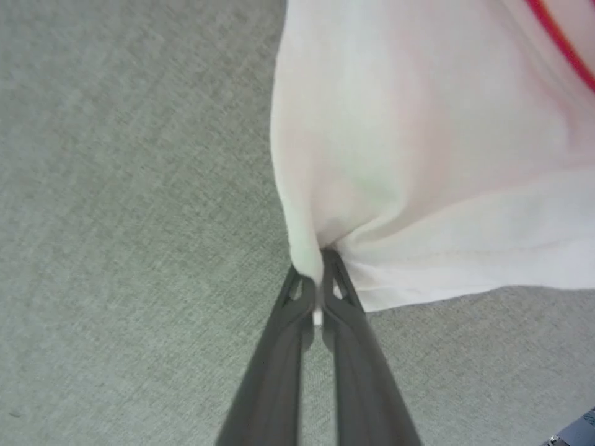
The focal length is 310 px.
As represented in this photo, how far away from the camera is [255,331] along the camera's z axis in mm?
110

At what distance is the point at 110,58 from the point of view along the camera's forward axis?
0.297 feet

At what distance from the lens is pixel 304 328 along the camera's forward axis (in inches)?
2.98

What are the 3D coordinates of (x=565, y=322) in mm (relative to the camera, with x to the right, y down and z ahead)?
(100, 38, 103)

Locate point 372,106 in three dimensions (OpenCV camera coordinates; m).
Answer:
(0.021, -0.032, 0.083)

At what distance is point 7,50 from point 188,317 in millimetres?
102

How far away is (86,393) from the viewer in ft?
0.42

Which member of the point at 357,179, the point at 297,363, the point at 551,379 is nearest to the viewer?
the point at 297,363

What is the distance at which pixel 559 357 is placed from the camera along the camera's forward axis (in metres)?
0.11

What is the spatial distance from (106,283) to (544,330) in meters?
0.16

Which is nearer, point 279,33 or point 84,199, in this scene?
point 279,33

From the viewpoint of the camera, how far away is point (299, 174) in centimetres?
9.1

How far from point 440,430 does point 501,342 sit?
49mm

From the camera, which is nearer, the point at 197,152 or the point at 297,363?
the point at 297,363

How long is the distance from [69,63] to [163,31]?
0.103 ft

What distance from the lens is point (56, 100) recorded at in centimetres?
9.6

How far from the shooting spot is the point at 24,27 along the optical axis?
0.09m

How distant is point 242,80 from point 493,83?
7.1cm

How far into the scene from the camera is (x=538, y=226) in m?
0.09

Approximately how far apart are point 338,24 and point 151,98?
0.06 meters

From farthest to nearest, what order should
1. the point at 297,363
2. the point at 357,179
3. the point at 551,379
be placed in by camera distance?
the point at 551,379 → the point at 357,179 → the point at 297,363

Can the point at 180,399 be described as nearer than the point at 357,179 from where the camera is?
No

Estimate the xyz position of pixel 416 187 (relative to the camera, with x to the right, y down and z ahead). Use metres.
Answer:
(0.035, -0.011, 0.088)
